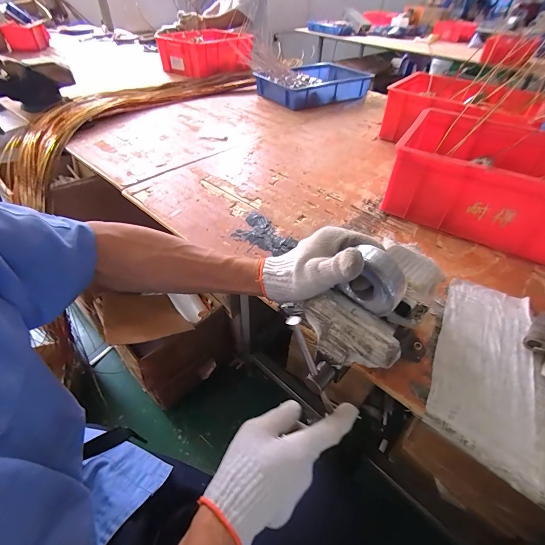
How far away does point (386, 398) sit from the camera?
3.662 ft

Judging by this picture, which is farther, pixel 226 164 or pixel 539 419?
pixel 226 164

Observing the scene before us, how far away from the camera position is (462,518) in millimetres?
814

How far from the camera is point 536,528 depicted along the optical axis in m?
0.692

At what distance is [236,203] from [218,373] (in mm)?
756

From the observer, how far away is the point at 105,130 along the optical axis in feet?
3.124

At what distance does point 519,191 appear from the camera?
0.527m

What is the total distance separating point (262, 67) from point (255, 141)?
0.482 metres

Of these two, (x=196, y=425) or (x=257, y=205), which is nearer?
(x=257, y=205)

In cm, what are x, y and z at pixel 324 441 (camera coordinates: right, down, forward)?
(5.3, 17.4, 31.6)

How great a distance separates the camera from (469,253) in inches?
23.36

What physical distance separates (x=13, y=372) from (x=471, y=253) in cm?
70.4

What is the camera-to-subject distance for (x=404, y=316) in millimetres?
333

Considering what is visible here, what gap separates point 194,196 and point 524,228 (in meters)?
0.657

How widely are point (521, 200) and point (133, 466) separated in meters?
0.745

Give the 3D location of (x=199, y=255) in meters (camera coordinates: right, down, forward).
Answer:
(-0.089, -0.021, 0.372)

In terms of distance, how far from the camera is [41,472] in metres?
0.266

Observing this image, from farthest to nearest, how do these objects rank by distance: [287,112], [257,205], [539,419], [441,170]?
[287,112] → [257,205] → [441,170] → [539,419]

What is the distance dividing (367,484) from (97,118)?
4.608 feet

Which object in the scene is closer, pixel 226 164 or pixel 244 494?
pixel 244 494

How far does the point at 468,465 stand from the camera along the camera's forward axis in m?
0.753

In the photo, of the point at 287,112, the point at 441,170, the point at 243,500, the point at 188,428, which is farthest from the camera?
the point at 287,112

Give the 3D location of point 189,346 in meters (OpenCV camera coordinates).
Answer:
(-0.280, 0.248, 1.031)
